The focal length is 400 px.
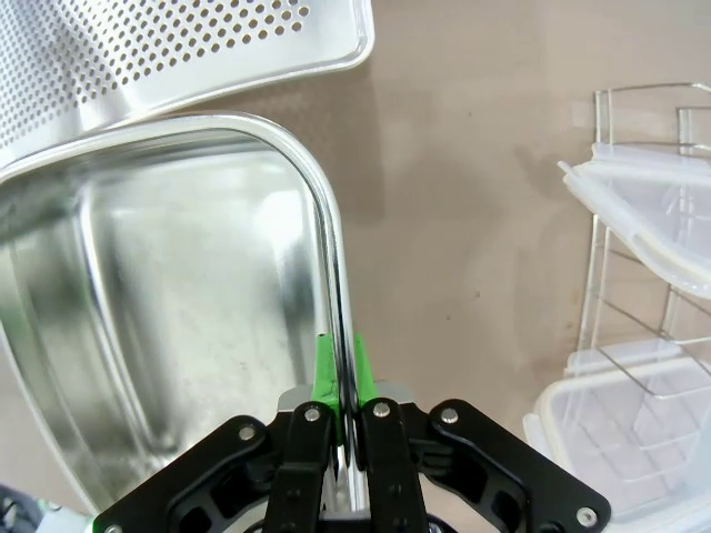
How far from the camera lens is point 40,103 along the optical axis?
0.245 meters

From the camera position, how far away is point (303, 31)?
22.7cm

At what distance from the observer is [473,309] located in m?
0.283

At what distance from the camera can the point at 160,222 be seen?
262 mm

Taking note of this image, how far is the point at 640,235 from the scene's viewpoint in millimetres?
134

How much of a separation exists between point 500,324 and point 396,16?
9.00 inches

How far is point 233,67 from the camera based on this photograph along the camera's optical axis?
0.236m

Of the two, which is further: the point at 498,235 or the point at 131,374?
the point at 131,374

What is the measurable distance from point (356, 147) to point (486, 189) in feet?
0.297

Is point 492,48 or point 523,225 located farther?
point 523,225

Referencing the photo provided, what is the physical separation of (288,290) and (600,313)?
9.43 inches

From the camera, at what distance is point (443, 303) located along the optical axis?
0.925ft

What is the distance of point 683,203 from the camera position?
24.8 centimetres

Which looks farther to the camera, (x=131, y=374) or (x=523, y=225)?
(x=131, y=374)

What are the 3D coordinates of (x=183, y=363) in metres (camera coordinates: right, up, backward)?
(-0.136, -0.070, -0.297)

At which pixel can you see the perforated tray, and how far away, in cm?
(168,46), 23.0 cm

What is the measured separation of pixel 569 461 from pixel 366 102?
263mm

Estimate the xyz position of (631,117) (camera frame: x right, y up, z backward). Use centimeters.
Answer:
(20.5, 11.7, -23.4)
